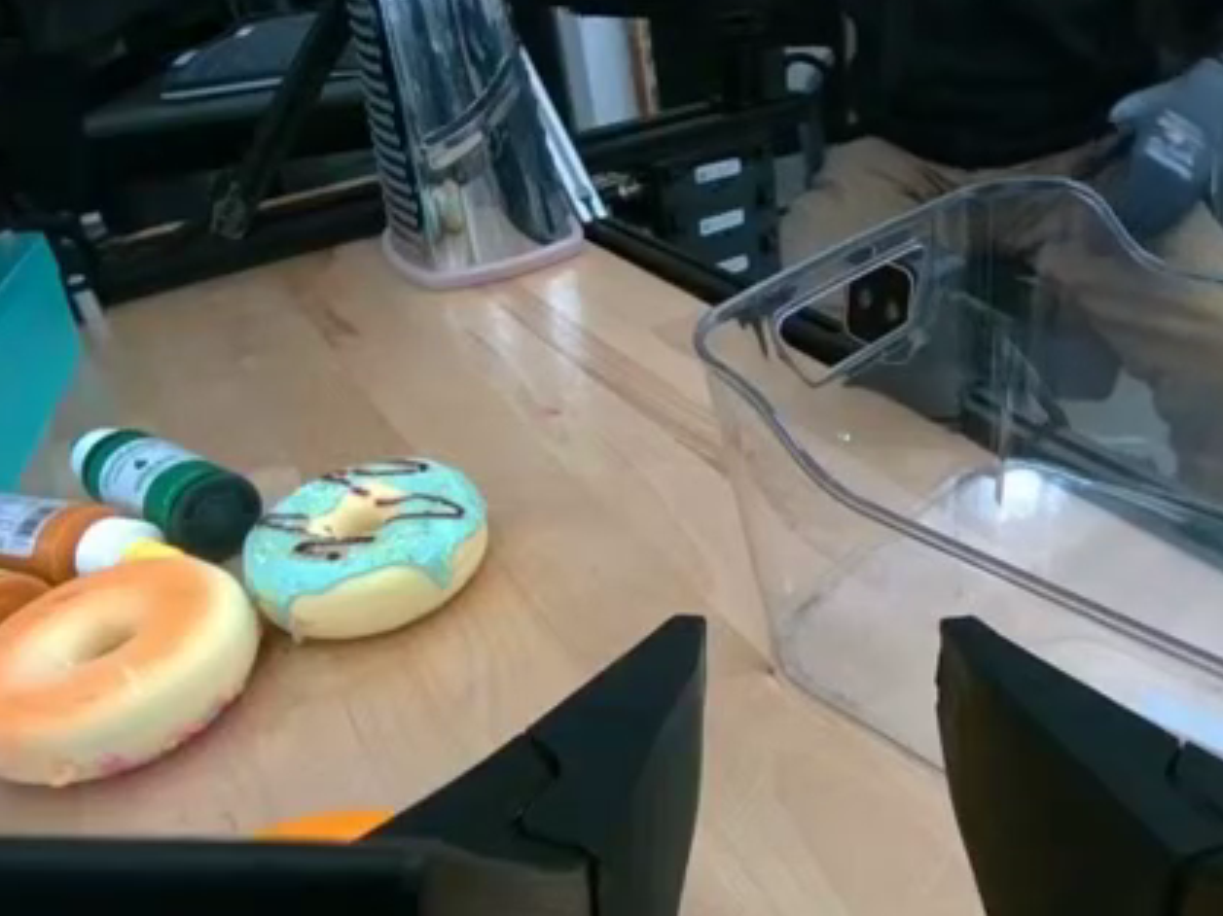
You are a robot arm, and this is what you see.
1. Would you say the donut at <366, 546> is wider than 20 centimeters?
No.
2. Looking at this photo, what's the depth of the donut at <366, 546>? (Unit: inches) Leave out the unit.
12.6
